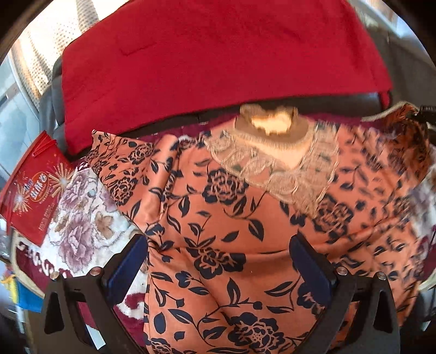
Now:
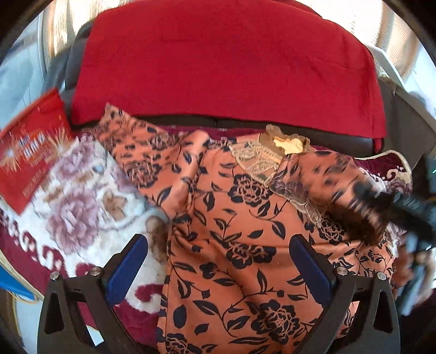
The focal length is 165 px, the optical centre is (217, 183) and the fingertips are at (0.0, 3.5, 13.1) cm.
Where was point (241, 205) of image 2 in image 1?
[215, 205]
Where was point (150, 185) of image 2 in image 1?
[126, 201]
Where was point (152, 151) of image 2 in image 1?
[132, 166]
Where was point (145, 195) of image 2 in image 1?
[122, 212]
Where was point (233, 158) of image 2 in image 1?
[208, 153]
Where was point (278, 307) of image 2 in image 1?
[255, 320]
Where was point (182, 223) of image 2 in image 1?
[154, 235]
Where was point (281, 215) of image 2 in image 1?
[259, 211]
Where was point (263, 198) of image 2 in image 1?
[238, 193]
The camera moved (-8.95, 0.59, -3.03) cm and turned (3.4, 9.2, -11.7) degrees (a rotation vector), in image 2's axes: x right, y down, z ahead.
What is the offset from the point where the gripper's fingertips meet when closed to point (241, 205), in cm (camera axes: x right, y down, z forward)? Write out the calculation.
Same point in image 1: (215, 205)
Lens distortion: small
With the camera's turn undone = (215, 205) rotated by (-3.4, -9.2, 11.7) degrees = (183, 212)
Parallax in x = 183 - 241 = -58 px
Pixels from centre = 183 - 217 = -34 px
Depth = (focal length * move right - pixels from centre * move ahead) / parallax = (165 * (-8.95) - (-34) * (-3.03)) / (-58) = (-1476.75 - 103.02) / (-58) = -1579.77 / (-58) = 27.2 cm
Right of the camera = (x - centre x) * depth / focal length = (241 - 217) * 27.2 / 165 = 4.0 cm
Down from the camera = (y - centre y) * depth / focal length = (205 - 183) * 27.2 / 165 = 3.6 cm
Offset = (right, down, depth) - fingertips = (4.0, 3.6, 27.2) - (0.0, 3.5, 13.1) = (4.0, 0.1, 14.1) cm
Between the fingers? no
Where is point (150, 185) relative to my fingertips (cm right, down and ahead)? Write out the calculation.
Same point in image 1: (126, 201)
Lens distortion: too large to triangulate
Estimated depth ≈ 25.0 cm
Right of the camera ≈ -10.8 cm
Down from the camera ≈ 0.2 cm
Offset = (right, down, depth) - fingertips = (-10.8, 0.2, 25.0) - (0.0, 3.5, 13.1) = (-10.8, -3.3, 11.9) cm
Between the fingers? no
